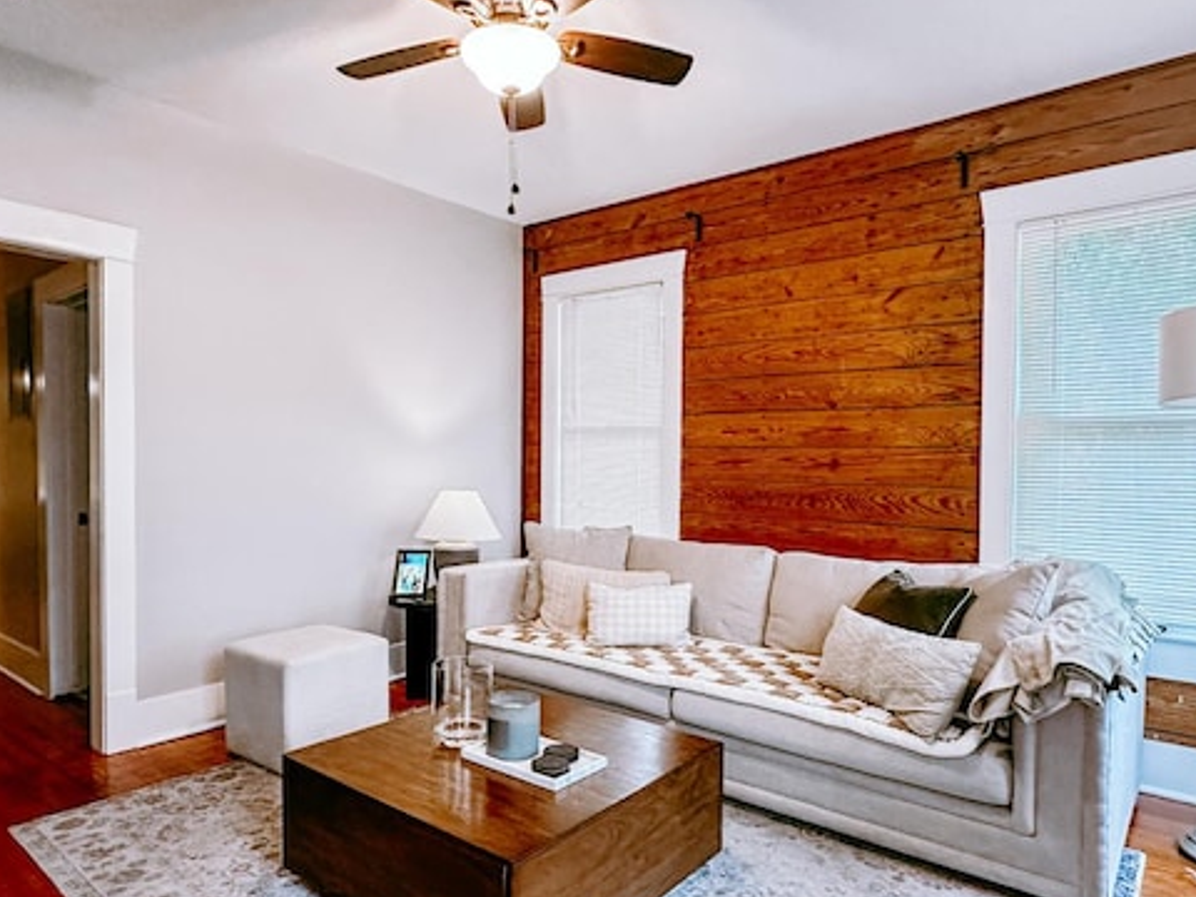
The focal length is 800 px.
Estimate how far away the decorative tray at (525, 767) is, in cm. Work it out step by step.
Edges: (460, 749), (608, 764)
True size ≈ 40.9 cm
Size in the image = sqrt((608 - 460)^2 + (764 - 749)^2) = 149 px
Distance = focal length * true size / size in the image = 800 * 40.9 / 149 = 219.6 cm
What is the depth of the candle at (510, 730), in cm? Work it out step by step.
Edges: (513, 690), (513, 761)
True size ≈ 20.2 cm
Size in the image = 761 - 690 = 71 px
Distance = focal length * true size / size in the image = 800 * 20.2 / 71 = 227.6 cm
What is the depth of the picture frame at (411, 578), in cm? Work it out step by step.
Edges: (411, 547), (411, 602)
True size ≈ 30.1 cm
Size in the image = 602 - 547 = 55 px
Distance = focal length * true size / size in the image = 800 * 30.1 / 55 = 437.8 cm
